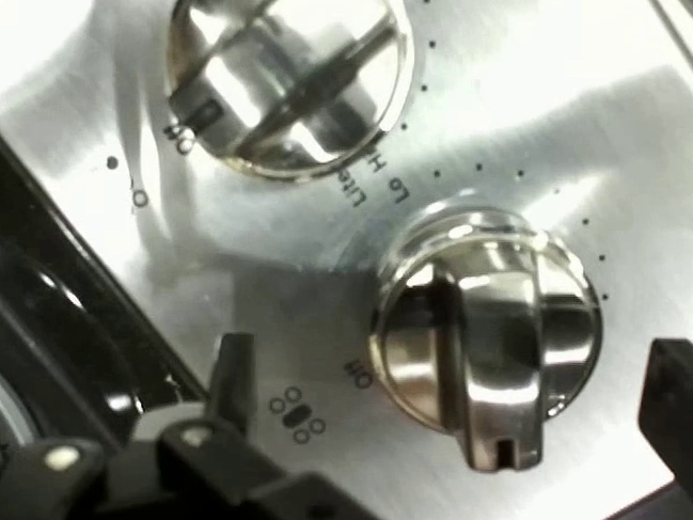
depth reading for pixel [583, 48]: 177 mm
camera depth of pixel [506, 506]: 204 mm
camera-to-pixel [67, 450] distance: 107 mm
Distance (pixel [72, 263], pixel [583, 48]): 133 mm
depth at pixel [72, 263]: 199 mm
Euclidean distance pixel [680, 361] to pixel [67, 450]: 110 mm
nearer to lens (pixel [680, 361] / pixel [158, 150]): Pixel [680, 361]
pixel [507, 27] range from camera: 177 mm
